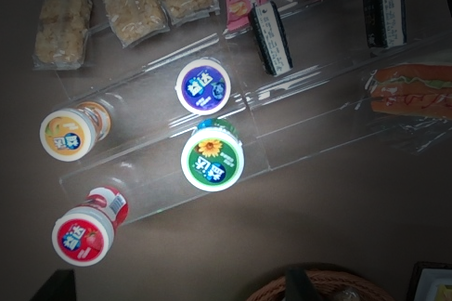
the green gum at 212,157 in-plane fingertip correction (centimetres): right 1.4, then up 2.6
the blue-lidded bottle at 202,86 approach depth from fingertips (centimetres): 21.6
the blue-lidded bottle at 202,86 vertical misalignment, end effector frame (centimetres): up 8.9
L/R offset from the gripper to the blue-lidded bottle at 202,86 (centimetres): right 0.5
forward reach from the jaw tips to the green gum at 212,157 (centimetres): 16.0
